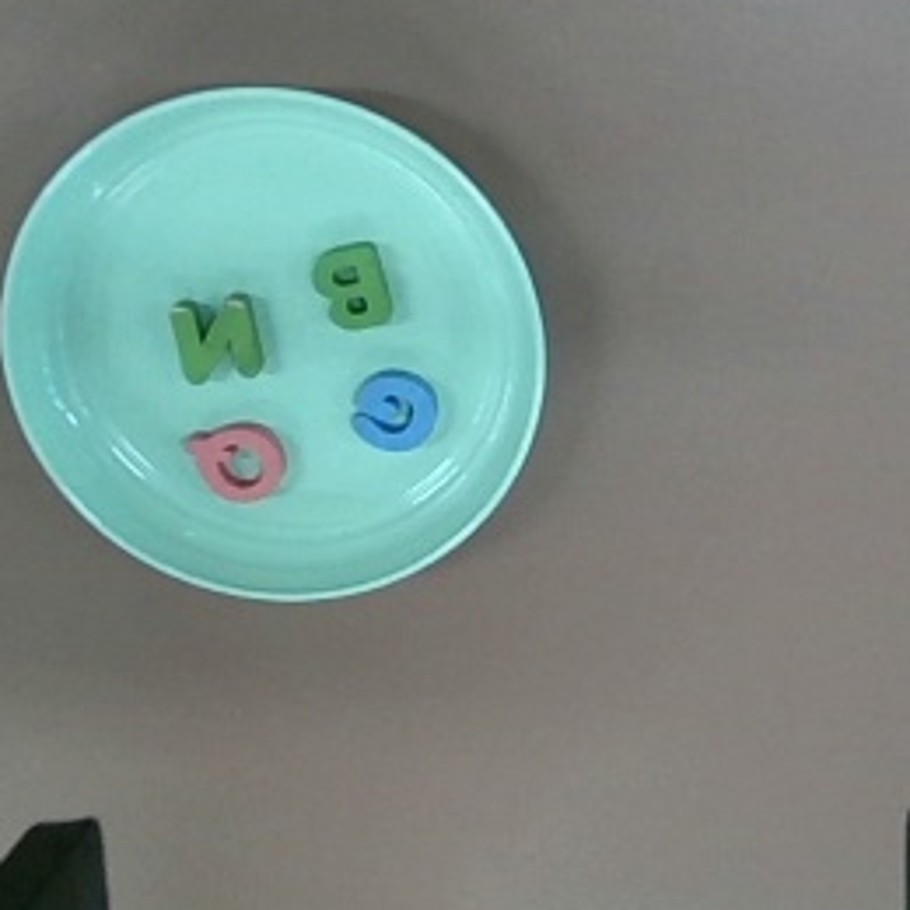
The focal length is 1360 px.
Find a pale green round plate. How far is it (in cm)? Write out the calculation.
Position in the image: (232, 278)
Edges: (1, 344), (544, 344)
Size in the image = 544 - 1 = 543 px
Real size ~ 19.7 cm
Distance = focal length * real size / size in the image = 1360 * 19.7 / 543 = 49.3 cm
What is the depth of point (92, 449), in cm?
51.8
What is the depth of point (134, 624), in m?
0.56
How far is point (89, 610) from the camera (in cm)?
55.5
